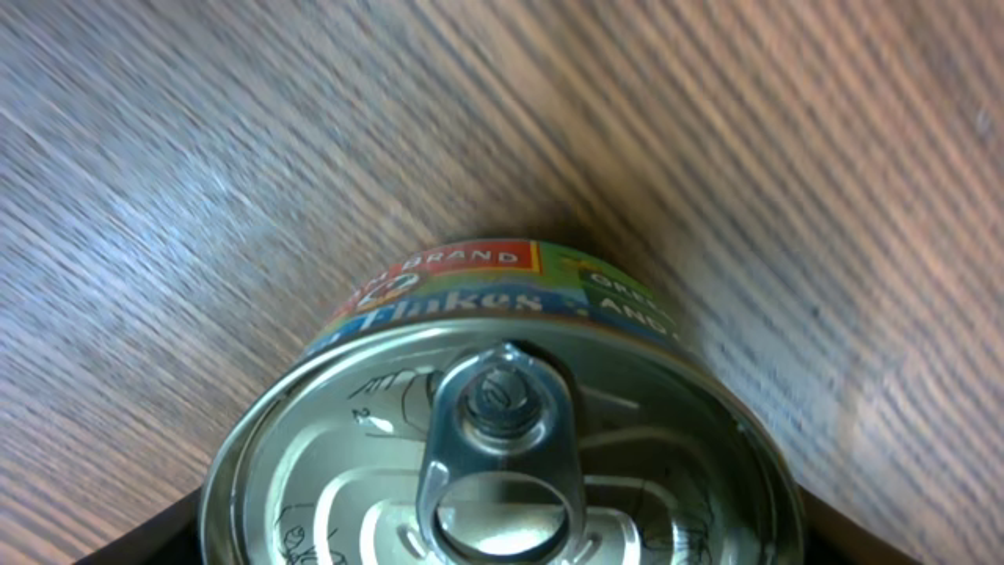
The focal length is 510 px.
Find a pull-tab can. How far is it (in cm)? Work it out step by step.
Pixel: (496, 424)
Edges: (256, 402), (739, 402)
Size in pixels = 739 - 256 = 483 px
Physical size ≈ 5.5 cm
Distance = focal length · physical size / size in pixels = 510 · 5.5 / 483 = 5.8 cm
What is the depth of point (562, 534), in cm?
6.1
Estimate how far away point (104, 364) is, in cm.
9.5
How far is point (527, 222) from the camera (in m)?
0.08
